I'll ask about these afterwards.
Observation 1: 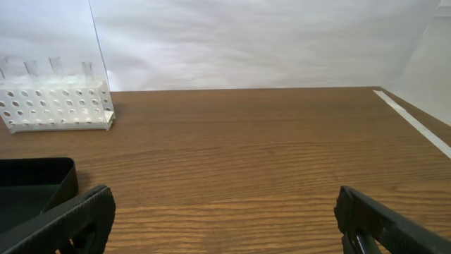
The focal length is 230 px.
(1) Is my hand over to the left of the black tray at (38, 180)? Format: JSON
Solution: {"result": false}
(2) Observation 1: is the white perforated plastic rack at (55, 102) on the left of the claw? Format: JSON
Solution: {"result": true}
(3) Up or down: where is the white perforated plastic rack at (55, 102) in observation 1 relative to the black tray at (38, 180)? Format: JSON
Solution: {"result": "up"}
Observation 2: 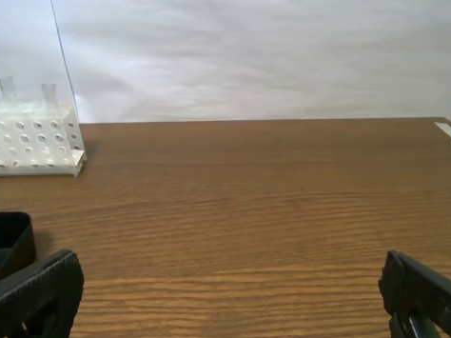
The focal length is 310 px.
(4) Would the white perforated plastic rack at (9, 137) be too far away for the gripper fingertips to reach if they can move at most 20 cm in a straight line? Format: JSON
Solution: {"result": true}
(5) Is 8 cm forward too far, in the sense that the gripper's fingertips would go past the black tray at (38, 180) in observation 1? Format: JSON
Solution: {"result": false}
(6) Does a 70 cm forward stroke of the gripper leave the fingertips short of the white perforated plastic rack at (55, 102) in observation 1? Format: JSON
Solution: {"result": false}
